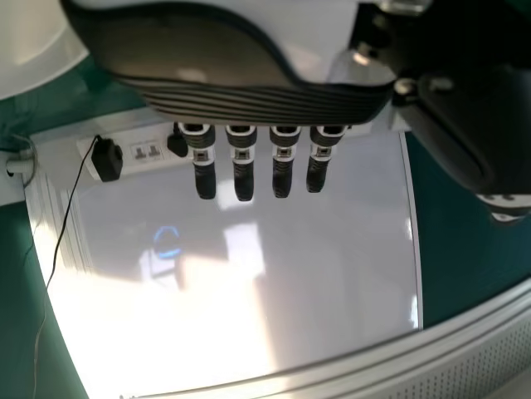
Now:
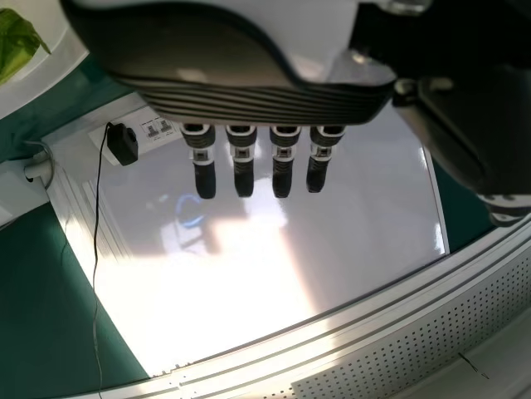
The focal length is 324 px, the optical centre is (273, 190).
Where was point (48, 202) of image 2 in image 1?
[23, 201]
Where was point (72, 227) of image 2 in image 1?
[41, 230]
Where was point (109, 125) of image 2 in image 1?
[97, 137]
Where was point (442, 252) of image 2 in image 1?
[415, 326]
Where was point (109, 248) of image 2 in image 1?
[73, 260]
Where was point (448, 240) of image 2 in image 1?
[423, 315]
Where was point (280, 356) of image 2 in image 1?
out of view
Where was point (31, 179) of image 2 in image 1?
[11, 174]
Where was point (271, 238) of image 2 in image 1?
[241, 285]
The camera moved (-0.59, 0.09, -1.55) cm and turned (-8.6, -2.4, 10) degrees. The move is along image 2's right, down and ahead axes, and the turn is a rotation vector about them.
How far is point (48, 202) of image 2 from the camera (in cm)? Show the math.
Match in image 1: (23, 201)
Lens distortion: too large to triangulate
Estimated depth ≈ 51.9 cm
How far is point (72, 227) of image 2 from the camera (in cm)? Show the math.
Match in image 1: (41, 230)
Lens distortion: too large to triangulate
Estimated depth ≈ 52.9 cm
